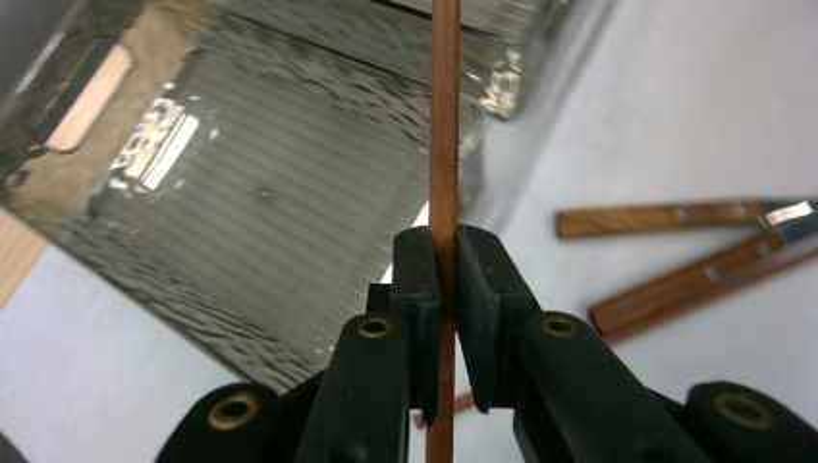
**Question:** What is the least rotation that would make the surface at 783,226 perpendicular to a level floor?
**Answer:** About 75°

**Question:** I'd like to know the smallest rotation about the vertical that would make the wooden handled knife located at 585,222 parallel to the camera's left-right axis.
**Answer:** About 2°

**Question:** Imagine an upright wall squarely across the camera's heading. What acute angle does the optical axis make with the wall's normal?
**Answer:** About 72°

